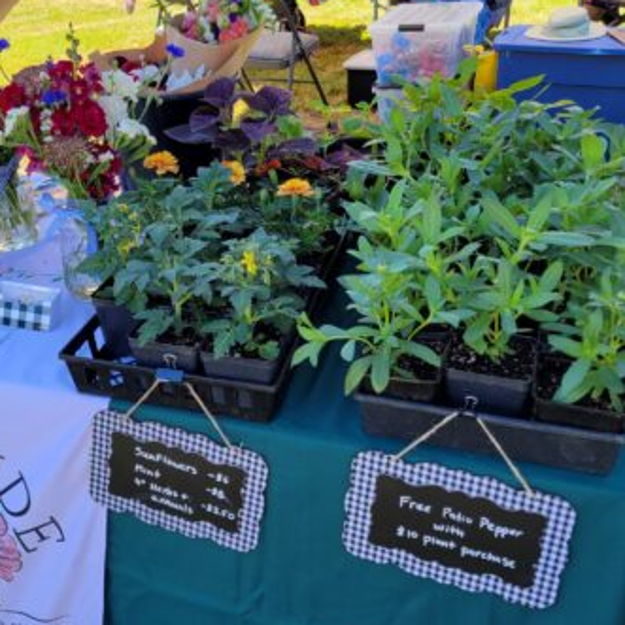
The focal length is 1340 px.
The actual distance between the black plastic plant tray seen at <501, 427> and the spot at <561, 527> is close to 13 cm.
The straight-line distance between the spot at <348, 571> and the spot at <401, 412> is 23 cm.
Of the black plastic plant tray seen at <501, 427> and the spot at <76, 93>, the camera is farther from the spot at <76, 93>.
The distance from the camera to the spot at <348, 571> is 163 cm.
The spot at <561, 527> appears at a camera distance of 151 cm.
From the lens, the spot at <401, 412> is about 153 cm away.
